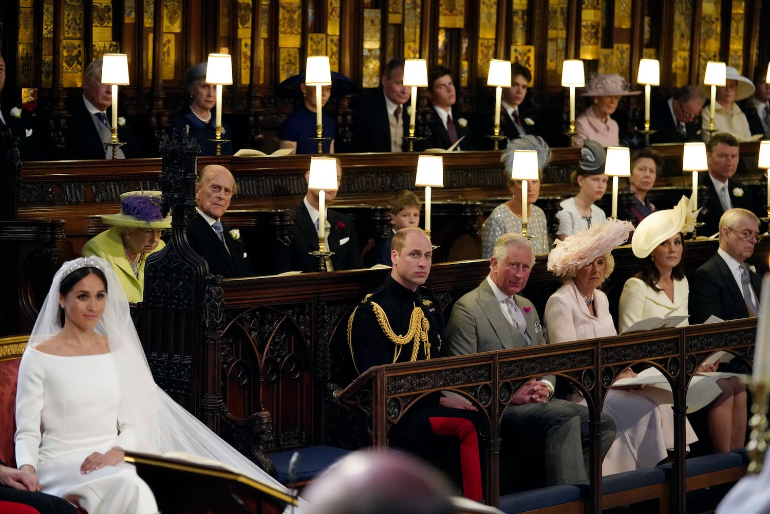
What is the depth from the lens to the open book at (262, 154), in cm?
1415.6
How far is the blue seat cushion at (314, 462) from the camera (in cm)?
955.5
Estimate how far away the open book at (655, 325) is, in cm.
1107.0
